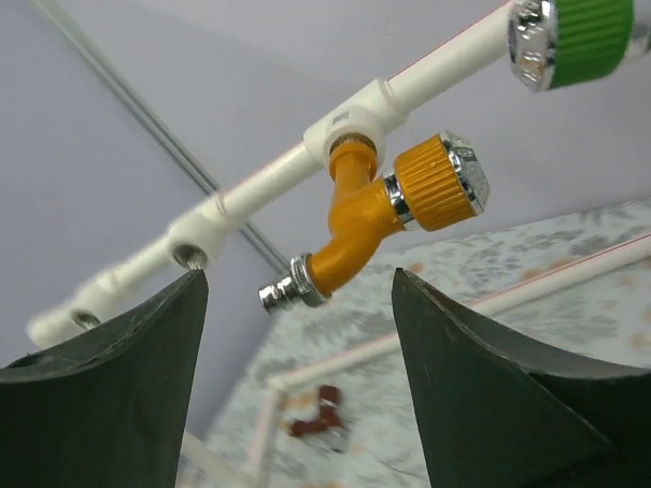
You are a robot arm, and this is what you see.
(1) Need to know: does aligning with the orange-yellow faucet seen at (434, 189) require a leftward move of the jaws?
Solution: no
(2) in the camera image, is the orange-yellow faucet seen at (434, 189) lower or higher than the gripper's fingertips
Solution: higher
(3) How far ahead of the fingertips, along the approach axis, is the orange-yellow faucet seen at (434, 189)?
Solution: 3.5 cm
